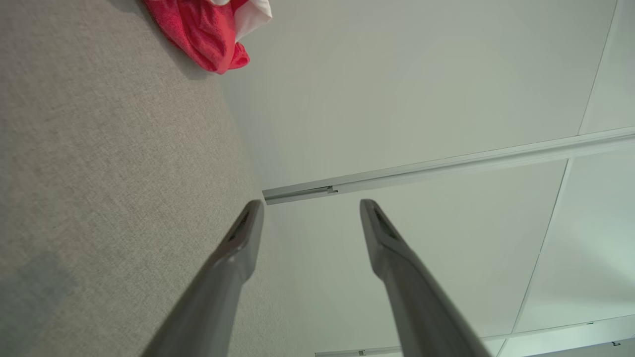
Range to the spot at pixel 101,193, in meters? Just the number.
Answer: 0.145
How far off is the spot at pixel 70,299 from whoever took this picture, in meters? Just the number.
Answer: 0.119
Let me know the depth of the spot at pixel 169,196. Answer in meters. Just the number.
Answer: 0.201
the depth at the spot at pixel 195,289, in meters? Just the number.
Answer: 0.065
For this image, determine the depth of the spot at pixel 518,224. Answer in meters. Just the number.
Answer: 0.717
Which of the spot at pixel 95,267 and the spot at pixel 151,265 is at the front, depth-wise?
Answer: spot at pixel 95,267
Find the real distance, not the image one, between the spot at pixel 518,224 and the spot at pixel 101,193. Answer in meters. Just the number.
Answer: 0.939
